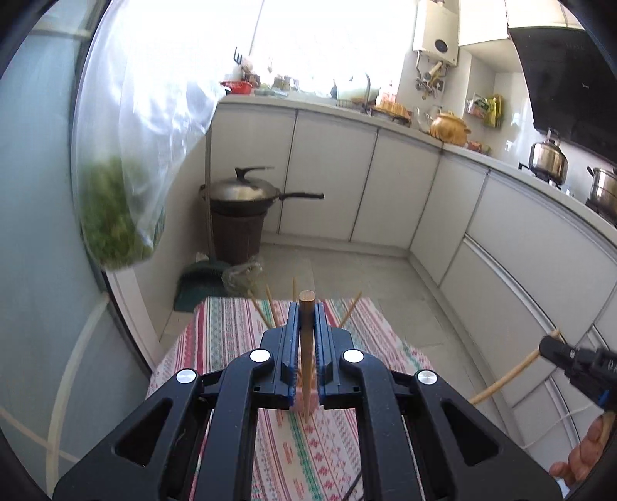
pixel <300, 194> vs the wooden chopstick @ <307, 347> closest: The wooden chopstick @ <307, 347>.
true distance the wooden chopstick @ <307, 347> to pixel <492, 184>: 1.054 m.
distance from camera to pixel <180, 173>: 0.752 m.
